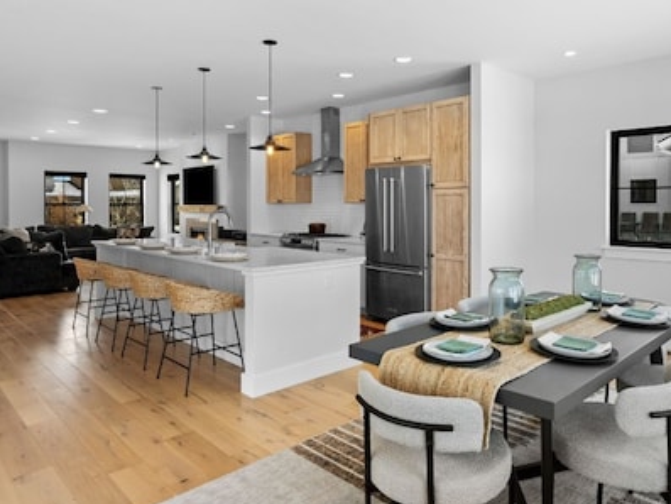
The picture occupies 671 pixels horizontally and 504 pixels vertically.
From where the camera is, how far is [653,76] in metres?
4.53

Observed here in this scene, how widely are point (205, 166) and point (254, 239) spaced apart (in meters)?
3.56

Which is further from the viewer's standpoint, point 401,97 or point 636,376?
point 401,97

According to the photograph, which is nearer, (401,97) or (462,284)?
(462,284)

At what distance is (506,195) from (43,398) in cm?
423

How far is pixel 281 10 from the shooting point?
3564 millimetres

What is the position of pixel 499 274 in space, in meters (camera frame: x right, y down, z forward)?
(0.71, 0.10, 2.26)

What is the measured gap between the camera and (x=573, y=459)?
197 centimetres

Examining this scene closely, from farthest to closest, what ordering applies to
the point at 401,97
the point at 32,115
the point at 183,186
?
the point at 183,186
the point at 32,115
the point at 401,97

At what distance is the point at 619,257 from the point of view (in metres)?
4.93

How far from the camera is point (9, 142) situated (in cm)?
1136

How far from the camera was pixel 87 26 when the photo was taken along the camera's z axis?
3.92 metres

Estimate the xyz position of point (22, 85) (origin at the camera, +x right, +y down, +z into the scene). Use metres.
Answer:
(-3.44, -1.85, 5.98)

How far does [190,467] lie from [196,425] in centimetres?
52

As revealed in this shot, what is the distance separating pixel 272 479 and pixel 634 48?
4.26 metres

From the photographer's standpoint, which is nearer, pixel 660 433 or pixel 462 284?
pixel 660 433

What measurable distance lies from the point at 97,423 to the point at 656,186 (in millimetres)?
4998

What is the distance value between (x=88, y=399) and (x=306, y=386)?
4.96ft

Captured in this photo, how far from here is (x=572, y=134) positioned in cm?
514

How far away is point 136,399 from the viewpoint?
12.6 feet

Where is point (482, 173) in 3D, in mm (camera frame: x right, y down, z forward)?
(1375, -733, 4819)

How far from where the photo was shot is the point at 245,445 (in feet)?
10.2

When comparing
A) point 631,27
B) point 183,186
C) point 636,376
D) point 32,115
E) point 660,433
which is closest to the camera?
point 660,433
